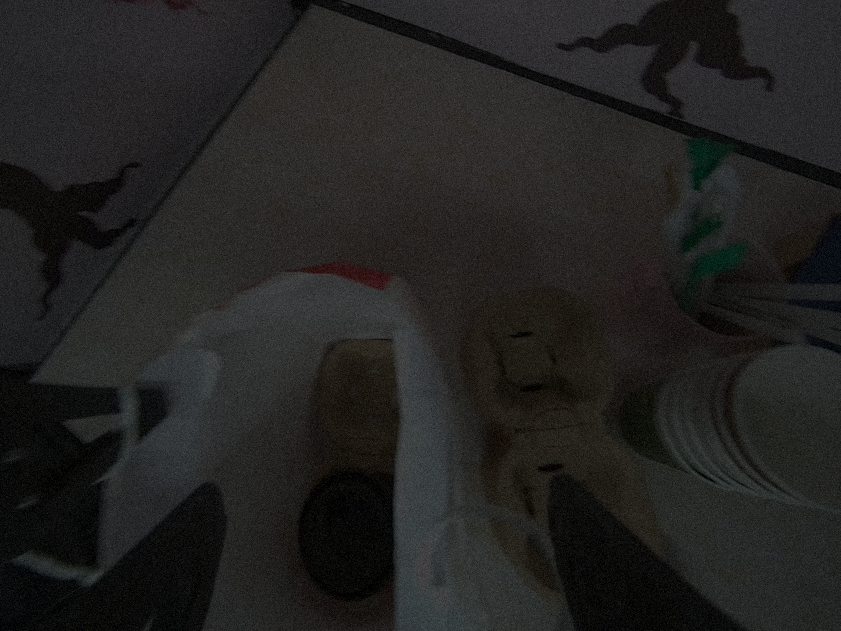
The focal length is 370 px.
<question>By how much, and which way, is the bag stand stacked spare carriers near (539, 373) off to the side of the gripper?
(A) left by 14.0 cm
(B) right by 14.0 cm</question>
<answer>B</answer>
